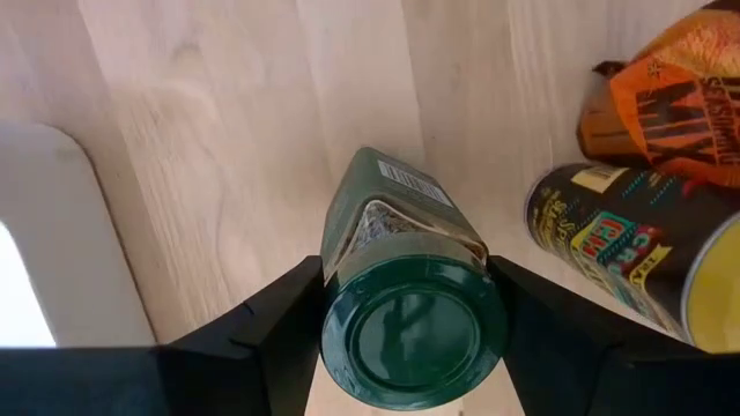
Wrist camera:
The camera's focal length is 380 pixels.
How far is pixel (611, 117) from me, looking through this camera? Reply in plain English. In camera coordinates, pixel (611, 117) has a depth of 16 cm.
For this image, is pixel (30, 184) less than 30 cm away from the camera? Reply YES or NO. YES
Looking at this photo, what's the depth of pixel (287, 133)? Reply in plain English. Pixel (287, 133) appears at a camera distance of 18 cm.
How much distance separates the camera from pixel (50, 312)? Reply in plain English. The distance between the lens and pixel (50, 312) is 14 cm.
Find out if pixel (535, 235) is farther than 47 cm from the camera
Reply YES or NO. NO
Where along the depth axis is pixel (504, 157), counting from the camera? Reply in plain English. Pixel (504, 157) is at a depth of 19 cm.
